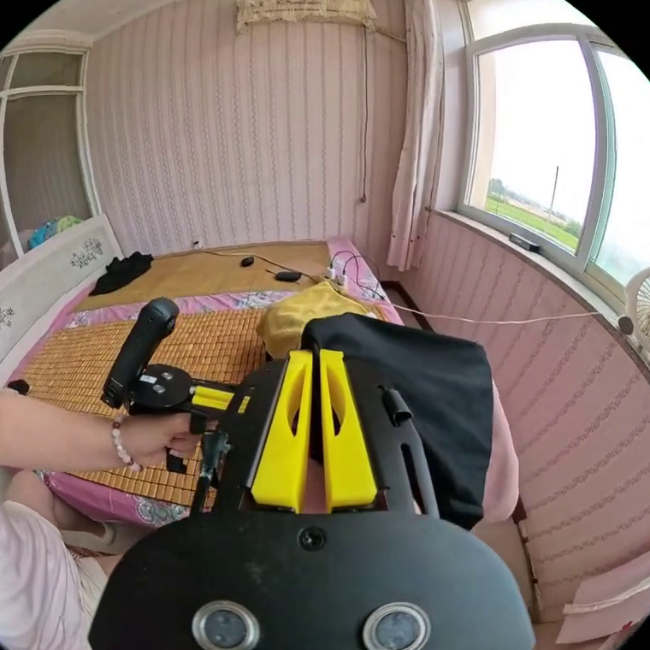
[INFO] closest to lens, the surface at (226, 332) or the surface at (470, 215): The surface at (226, 332)
[INFO] estimated depth of the surface at (406, 286): 2.61m
[INFO] 3D distance between the surface at (406, 286) and the surface at (226, 332): 2.12m
[INFO] depth order the surface at (342, 275) vs the surface at (370, 245) - farther: The surface at (370, 245)
[INFO] the surface at (342, 275) to the surface at (505, 253) straight line: 1.03m
[INFO] closer: the surface at (505, 253) or the surface at (147, 206): The surface at (505, 253)
[INFO] Euclidean distance the surface at (370, 245) to the surface at (147, 206): 2.24m
